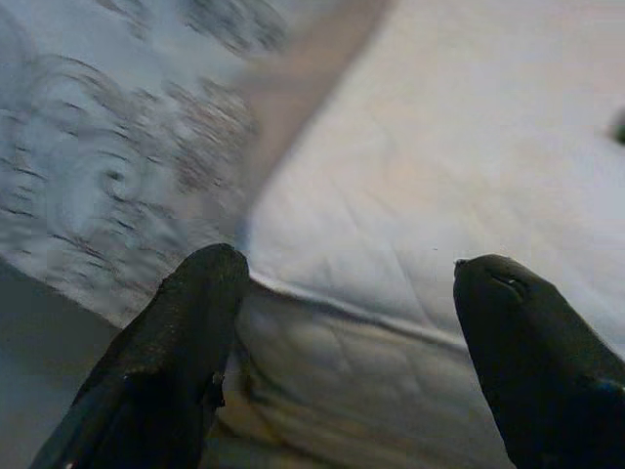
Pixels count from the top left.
1. Is point (332, 117) or is point (193, 237) the farther one from the camera?
point (332, 117)
2. Point (367, 162) or point (212, 207): which one is nearer the camera?
point (212, 207)
3. Judging by depth only, is point (548, 100) nearer to the viewer than point (347, 273)?
No.
4. How far from point (347, 273) is point (367, 162) (cm)? No need to be exact. Leave out the unit.
14
5. What is the distance between point (193, 237) and point (253, 338), measured point to point (cm)? No need to be exact. Leave out the unit.
18
6. Where along the depth axis is point (253, 338), counting from the camera (cm)? No need to be exact. Leave out the unit.
47
7. I'd like to know the distance between point (332, 117) and point (548, 100). Give it in cm. No need to be exact. Leave out the unit.
26
